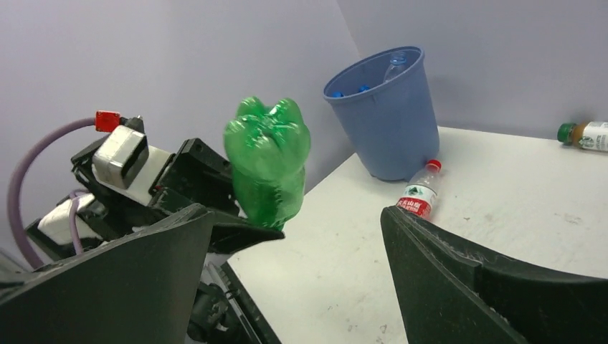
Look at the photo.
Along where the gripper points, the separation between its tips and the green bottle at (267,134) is 79 mm.
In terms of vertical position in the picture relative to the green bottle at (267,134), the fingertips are further down.
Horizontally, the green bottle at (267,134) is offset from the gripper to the left.
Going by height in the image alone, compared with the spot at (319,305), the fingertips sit higher.
